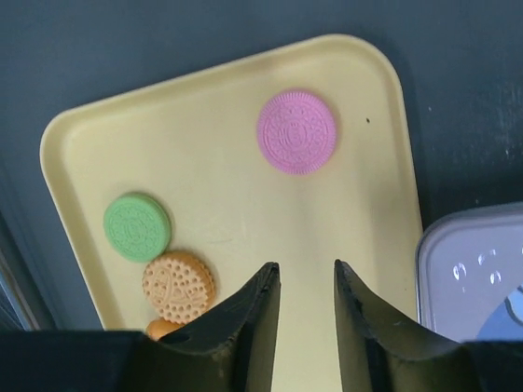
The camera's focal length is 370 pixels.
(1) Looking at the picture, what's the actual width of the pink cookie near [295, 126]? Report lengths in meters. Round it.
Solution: 0.04 m.
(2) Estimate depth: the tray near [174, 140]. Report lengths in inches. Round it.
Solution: 8 in.
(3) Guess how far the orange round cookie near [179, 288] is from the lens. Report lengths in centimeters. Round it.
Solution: 23 cm.
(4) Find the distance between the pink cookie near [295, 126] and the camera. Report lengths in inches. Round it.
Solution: 8 in.
